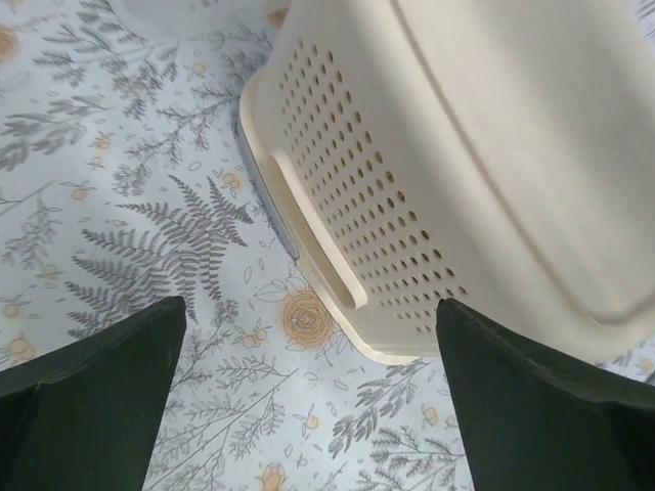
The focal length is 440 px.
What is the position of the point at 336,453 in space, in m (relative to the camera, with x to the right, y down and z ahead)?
(0.006, 0.157, 0.330)

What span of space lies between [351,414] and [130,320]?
0.258 metres

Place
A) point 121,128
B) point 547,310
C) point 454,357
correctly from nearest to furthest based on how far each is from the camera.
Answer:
1. point 454,357
2. point 547,310
3. point 121,128

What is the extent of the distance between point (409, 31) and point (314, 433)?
27.6 cm

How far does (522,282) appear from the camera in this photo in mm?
175

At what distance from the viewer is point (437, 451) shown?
35.5 centimetres

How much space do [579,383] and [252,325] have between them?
0.271 metres

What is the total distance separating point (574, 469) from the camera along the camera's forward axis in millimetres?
71

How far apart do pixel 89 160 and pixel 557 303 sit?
307 mm

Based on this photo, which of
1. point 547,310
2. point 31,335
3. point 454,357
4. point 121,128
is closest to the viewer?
point 454,357

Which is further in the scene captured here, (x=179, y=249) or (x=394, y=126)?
(x=179, y=249)

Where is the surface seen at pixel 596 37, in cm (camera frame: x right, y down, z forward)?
(11.8, -9.1, 19.4)

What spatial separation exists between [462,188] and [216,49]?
0.268 m

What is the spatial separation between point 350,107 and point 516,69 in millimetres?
71

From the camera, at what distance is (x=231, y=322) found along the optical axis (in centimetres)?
32.2

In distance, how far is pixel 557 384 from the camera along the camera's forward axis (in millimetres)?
78

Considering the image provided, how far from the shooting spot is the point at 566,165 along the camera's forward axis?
18.1 cm

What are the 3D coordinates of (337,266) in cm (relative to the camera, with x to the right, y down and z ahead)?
(0.6, 1.4, 28.4)

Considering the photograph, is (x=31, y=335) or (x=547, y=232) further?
(x=31, y=335)

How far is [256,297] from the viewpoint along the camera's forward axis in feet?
1.086

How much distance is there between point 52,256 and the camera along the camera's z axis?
11.54 inches

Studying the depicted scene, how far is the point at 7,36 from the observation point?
1.009 ft

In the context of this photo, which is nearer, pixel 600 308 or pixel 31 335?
pixel 600 308
